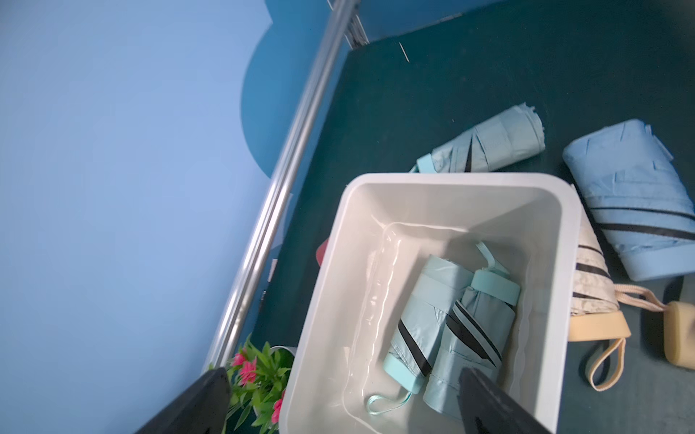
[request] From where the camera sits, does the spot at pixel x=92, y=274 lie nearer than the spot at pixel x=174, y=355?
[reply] Yes
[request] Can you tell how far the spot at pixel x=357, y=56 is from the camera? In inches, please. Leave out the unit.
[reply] 21.6
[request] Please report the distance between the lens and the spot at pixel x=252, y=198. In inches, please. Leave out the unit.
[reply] 17.2
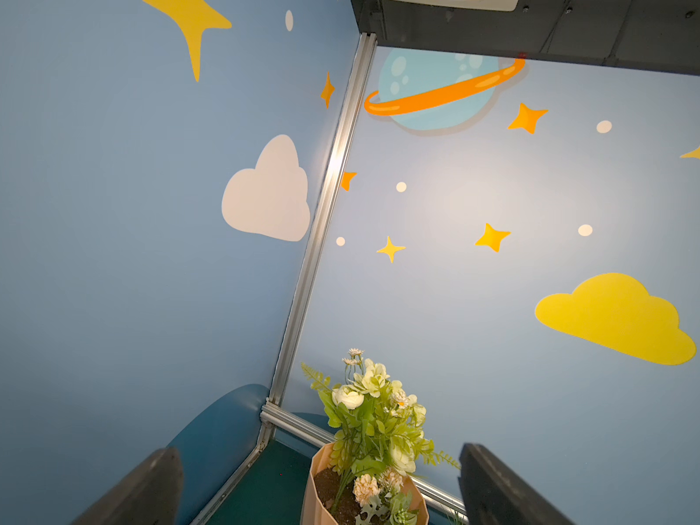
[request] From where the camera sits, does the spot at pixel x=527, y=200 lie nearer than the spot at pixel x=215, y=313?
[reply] No
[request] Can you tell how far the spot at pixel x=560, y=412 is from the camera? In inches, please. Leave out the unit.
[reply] 23.5
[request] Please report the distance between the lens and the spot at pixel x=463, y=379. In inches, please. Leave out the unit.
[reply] 25.0
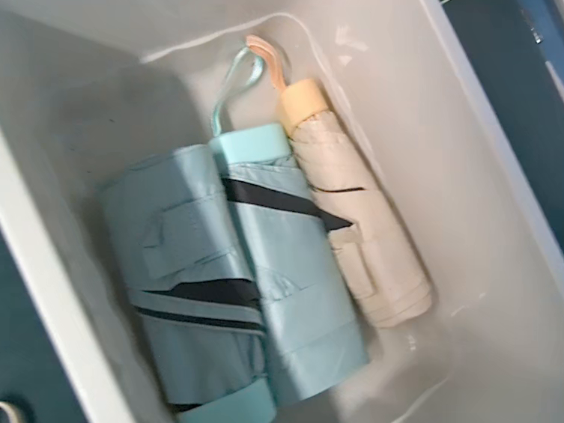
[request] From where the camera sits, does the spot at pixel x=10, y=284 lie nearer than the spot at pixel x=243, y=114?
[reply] Yes
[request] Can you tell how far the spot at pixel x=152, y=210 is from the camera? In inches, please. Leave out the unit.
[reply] 11.3
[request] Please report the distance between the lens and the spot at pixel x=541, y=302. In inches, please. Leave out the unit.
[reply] 10.4
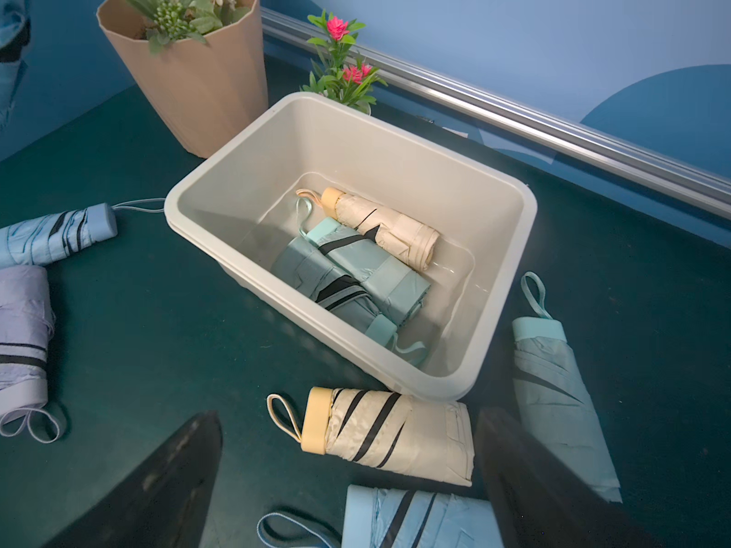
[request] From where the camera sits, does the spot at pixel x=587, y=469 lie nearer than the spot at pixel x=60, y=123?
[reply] Yes
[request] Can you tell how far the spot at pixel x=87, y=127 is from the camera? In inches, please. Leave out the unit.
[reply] 20.5
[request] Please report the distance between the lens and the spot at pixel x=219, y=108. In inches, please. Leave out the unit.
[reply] 15.6
